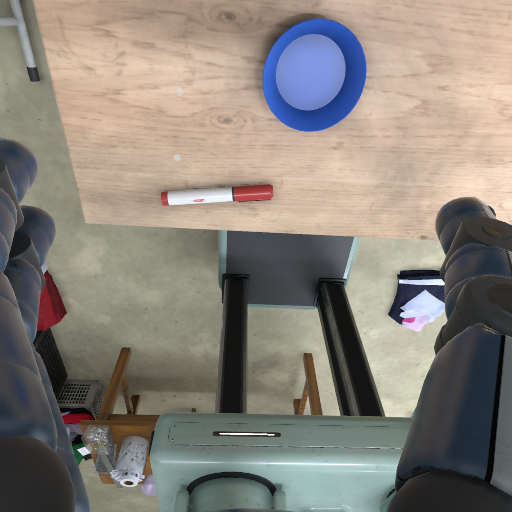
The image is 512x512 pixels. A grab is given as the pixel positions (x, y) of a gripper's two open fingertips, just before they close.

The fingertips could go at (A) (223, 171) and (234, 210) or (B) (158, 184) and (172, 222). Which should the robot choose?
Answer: A

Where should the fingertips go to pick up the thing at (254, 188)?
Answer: [[216, 178], [219, 206]]

